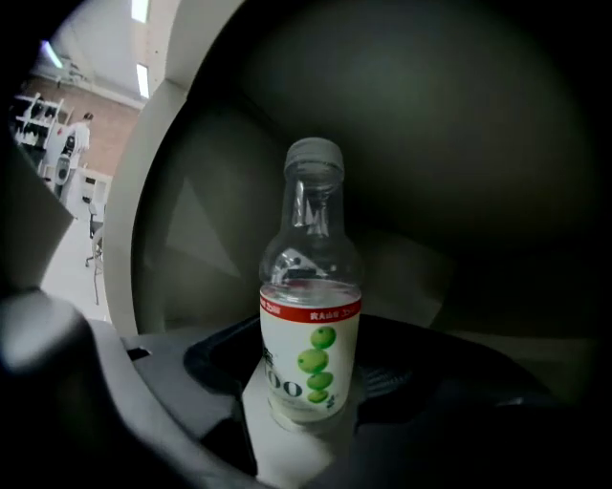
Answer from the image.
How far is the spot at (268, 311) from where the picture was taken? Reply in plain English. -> Estimated at 7.0 cm.
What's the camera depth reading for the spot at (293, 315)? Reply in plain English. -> About 6.3 cm from the camera.
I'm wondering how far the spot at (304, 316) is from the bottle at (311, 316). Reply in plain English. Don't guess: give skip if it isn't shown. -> My estimate is 0.3 cm.
